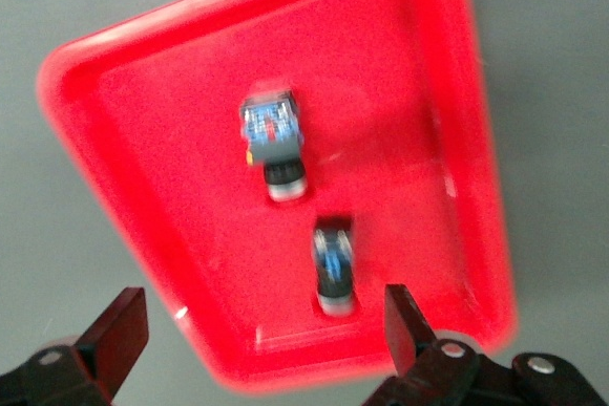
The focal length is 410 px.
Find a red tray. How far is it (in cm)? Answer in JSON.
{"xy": [358, 22], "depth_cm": 25.4}
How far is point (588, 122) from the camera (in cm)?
27.5
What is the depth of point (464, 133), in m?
0.259
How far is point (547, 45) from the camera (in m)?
0.255
